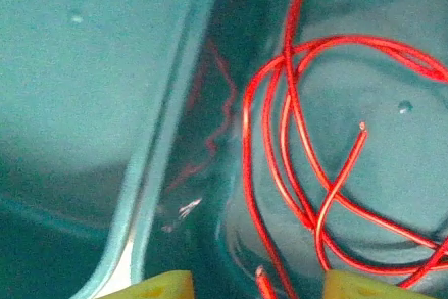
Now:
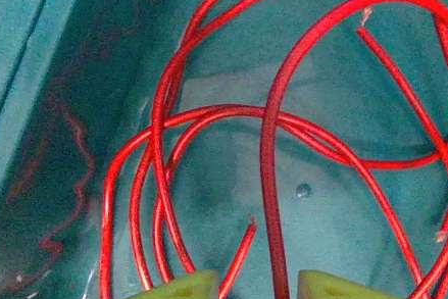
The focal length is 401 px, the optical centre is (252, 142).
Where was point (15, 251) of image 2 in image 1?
[193, 145]
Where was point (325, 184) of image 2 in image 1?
[425, 101]
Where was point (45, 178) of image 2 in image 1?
[207, 95]
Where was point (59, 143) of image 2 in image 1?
[215, 71]
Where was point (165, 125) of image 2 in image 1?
[287, 55]
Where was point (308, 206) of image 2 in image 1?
[410, 120]
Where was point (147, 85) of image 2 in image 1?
[271, 25]
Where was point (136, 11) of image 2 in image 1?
out of view
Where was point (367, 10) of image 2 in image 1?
out of view
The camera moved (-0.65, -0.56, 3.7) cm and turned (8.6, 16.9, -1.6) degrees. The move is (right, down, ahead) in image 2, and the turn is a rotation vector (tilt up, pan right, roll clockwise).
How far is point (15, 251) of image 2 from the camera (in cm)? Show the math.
Same point in image 1: (193, 145)
Lens distortion: small
Without the rotation = (193, 145) rotated by (-8.6, -16.9, 1.6) degrees = (60, 206)
Disparity in x = 60 - 15 = 45 px
Pixels from centre = 60 - 252 = -192 px
Depth = (focal length · move right - pixels from centre · move ahead) / disparity = (401 · (-0.65) - (-192) · 3.7) / 45 = (-260.65 - (-710.4)) / 45 = 449.75 / 45 = 10.0 cm
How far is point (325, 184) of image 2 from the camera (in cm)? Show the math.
Same point in image 1: (425, 101)
Lens distortion: small
Without the rotation = (425, 101) rotated by (-8.6, -16.9, 1.6) degrees = (297, 165)
Disparity in x = 297 - 325 = -28 px
Pixels from centre = 297 - 252 = 45 px
Depth = (focal length · move right - pixels from centre · move ahead) / disparity = (401 · (-0.65) - 45 · 3.7) / (-28) = (-260.65 - 166.5) / (-28) = -427.15 / (-28) = 15.3 cm
